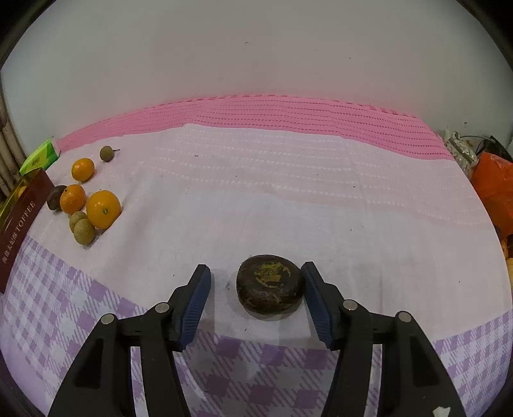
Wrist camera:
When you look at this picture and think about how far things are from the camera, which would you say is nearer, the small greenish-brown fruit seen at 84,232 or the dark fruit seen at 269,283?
The dark fruit
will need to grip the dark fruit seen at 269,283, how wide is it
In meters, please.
0.037 meters
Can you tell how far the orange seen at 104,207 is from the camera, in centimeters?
13.2 centimeters
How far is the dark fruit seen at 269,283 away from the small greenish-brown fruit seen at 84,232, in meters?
0.166 meters
